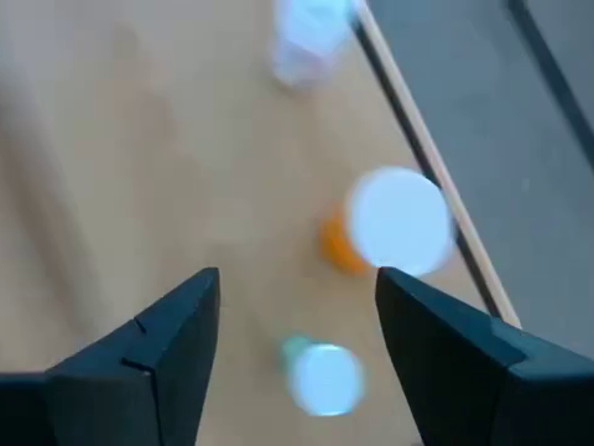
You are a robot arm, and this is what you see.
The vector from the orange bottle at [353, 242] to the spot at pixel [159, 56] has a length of 6.5 inches.
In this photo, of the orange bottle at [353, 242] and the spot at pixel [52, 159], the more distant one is the spot at pixel [52, 159].
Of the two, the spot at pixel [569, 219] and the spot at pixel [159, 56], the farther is the spot at pixel [569, 219].
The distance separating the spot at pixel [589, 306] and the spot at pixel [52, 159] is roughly 54.9 inches.
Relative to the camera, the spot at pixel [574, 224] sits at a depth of 48.0 inches.
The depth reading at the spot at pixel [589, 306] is 46.8 inches.
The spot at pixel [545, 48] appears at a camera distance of 50.7 inches.
